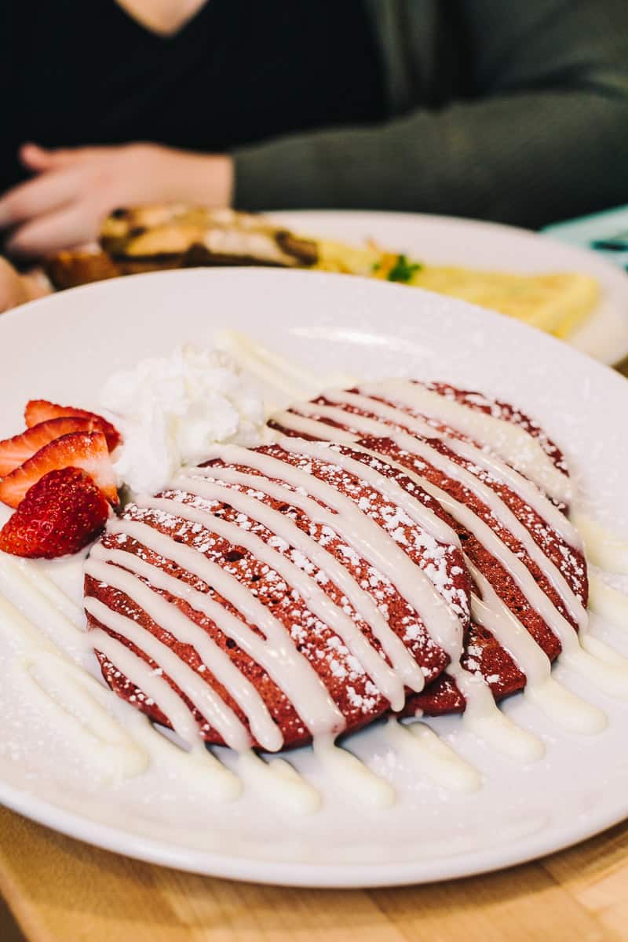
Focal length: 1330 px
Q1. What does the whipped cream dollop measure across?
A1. 5.6 cm

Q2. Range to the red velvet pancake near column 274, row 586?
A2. 40.5 cm

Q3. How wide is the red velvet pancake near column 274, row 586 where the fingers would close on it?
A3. 11.8 cm

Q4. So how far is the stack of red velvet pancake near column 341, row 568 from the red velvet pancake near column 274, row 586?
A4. 2.1 cm

